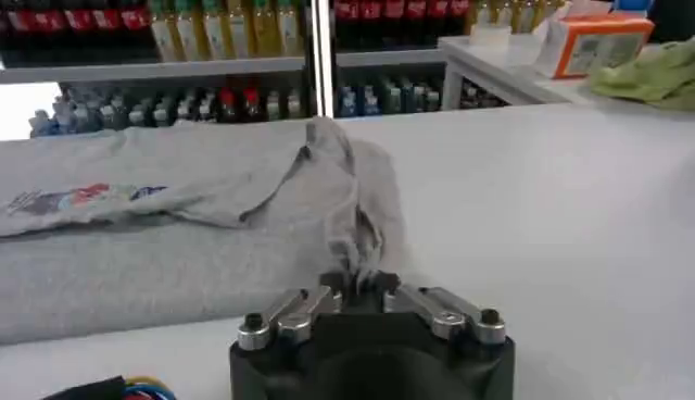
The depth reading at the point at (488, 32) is 33.7 inches.
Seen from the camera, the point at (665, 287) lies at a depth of 7.9 inches.
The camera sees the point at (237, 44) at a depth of 42.2 inches.
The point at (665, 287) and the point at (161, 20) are 47.5 inches apart.
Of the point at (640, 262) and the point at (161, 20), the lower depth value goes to the point at (640, 262).
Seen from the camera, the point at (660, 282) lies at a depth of 8.0 inches.
